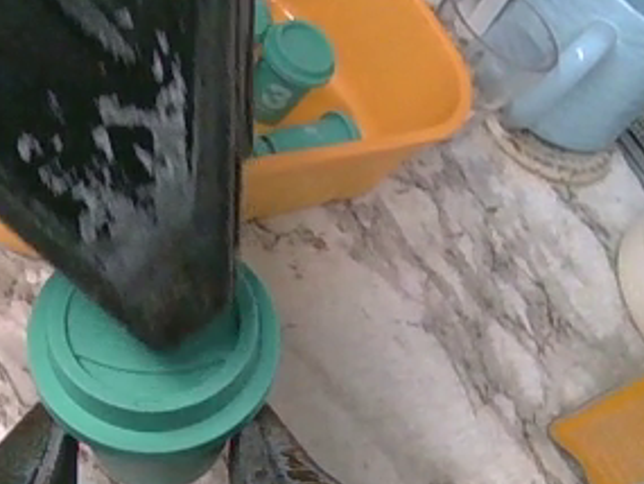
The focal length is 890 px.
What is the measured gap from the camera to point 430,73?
435mm

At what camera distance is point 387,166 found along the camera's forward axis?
399 millimetres

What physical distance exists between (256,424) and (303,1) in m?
0.38

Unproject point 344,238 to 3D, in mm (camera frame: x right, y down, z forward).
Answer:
(10, -1, 427)

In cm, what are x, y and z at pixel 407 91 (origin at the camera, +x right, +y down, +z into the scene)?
(3.9, -7.1, 44.5)

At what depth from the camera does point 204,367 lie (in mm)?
119

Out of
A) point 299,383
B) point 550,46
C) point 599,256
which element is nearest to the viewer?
point 299,383

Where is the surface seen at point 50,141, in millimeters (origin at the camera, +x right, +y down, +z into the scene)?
(-30, -11, 95)

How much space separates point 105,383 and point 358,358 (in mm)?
282

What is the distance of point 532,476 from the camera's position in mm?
403

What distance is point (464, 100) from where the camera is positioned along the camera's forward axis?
416mm

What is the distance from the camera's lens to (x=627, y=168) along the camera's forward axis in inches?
22.82

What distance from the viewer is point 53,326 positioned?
0.12m

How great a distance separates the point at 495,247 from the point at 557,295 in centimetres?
4.0

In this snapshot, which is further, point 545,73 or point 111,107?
point 545,73

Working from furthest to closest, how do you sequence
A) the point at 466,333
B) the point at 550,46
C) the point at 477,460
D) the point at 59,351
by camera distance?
the point at 550,46
the point at 466,333
the point at 477,460
the point at 59,351

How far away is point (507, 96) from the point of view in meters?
0.46

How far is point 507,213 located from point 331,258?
12.7cm

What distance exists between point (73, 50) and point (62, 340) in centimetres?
4.3

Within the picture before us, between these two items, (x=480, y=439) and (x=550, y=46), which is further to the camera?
(x=550, y=46)

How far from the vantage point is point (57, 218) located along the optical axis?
99 millimetres

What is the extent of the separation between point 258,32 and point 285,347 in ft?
0.46

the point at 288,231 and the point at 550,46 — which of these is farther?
the point at 550,46
